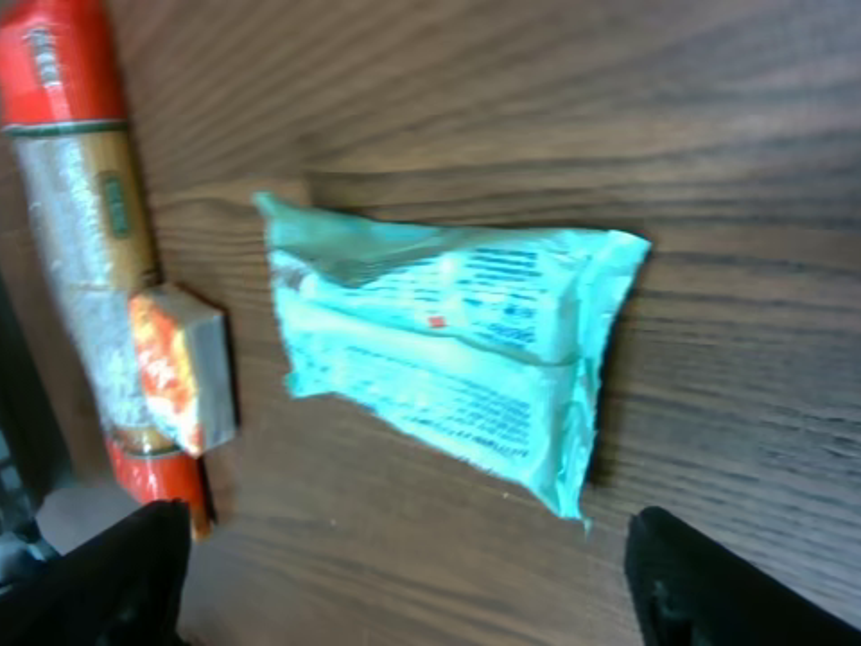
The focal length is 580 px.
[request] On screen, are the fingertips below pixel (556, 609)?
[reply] No
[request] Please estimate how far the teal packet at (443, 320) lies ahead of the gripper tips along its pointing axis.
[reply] About 72 millimeters
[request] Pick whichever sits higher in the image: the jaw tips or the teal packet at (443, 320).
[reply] The teal packet at (443, 320)
